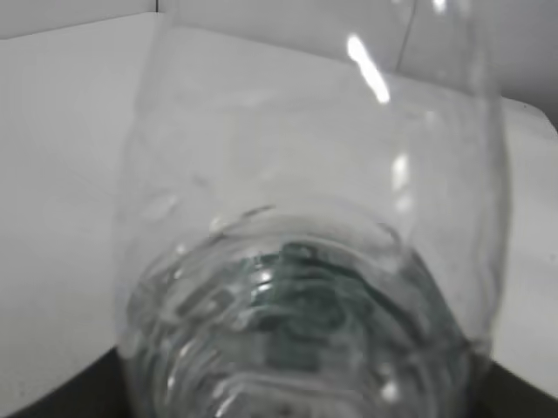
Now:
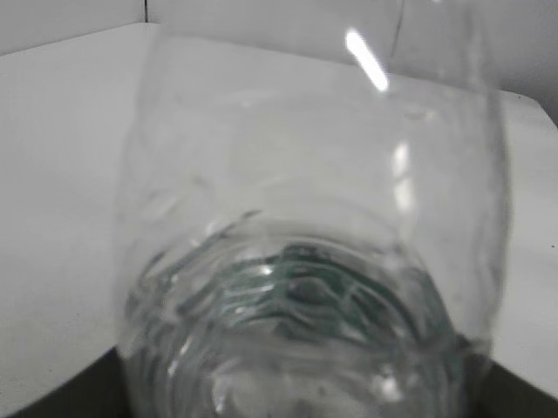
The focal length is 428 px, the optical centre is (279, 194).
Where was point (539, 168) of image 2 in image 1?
[540, 176]
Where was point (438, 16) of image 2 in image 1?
[445, 21]
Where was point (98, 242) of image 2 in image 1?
[101, 233]
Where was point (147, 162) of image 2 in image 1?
[151, 155]
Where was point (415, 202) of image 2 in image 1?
[415, 204]
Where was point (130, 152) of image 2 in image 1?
[134, 145]
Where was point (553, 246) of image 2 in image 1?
[551, 255]
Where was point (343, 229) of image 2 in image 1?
[345, 230]
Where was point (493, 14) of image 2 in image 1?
[500, 20]
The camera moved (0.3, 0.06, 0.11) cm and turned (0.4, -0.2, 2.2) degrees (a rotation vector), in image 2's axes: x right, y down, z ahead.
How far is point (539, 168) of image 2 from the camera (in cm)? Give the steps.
Match in image 1: (540, 176)
Lens distortion: small
With the camera's turn undone = (540, 176) rotated by (-0.4, 0.2, -2.2) degrees = (541, 169)
Parallax in x = 541 − 539 = 2 px, too small to triangulate
Estimated depth ≈ 36.8 cm
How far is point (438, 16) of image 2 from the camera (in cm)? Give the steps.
Match in image 1: (445, 21)
Lens distortion: small
With the camera's turn undone = (445, 21) rotated by (-0.4, 0.2, -2.2) degrees = (440, 18)
Parallax in x = 440 − 438 = 2 px, too small to triangulate
Estimated depth ≈ 57.0 cm
